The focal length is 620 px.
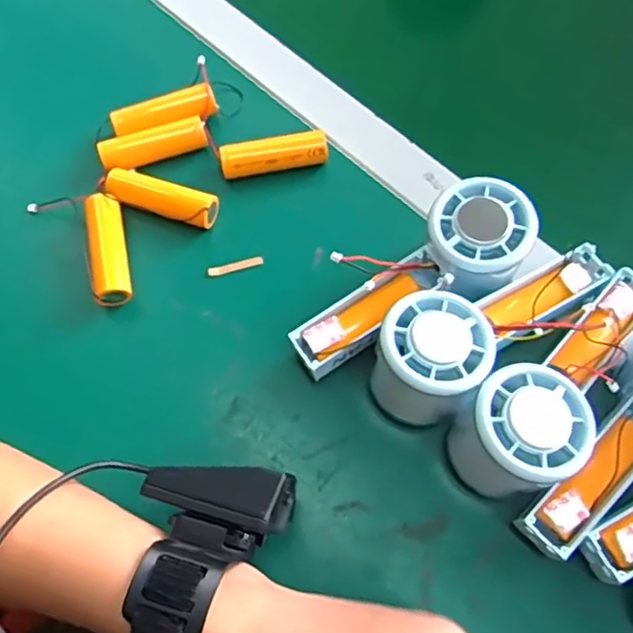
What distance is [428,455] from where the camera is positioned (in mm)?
347

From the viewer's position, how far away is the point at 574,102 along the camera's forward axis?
1007 mm

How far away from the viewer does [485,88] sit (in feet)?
3.792

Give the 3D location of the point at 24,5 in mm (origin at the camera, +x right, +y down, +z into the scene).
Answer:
(-235, -251, 500)

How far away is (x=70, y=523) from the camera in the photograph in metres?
0.282

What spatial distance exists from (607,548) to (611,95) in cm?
83.8

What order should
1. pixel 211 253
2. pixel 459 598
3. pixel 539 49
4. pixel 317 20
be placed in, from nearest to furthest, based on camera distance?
pixel 459 598, pixel 211 253, pixel 539 49, pixel 317 20

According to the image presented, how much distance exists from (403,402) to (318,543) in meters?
0.087

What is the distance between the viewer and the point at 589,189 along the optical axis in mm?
978

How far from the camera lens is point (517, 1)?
1056 millimetres

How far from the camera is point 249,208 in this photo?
0.416m

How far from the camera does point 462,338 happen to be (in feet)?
1.029

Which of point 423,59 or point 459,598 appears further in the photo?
point 423,59

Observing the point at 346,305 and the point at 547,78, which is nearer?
the point at 346,305

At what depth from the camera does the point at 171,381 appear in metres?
0.371

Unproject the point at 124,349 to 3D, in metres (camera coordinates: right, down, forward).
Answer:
(-0.118, 0.020, 0.380)

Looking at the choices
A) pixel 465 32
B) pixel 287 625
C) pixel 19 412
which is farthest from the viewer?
pixel 465 32

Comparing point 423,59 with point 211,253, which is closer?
point 211,253

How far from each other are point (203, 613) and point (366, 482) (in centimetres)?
12.2

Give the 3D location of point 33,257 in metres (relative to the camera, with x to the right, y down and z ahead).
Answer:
(-0.186, -0.039, 0.408)

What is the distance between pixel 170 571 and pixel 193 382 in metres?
0.134

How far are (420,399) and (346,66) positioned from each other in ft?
3.733

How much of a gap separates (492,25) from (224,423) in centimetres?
102.3
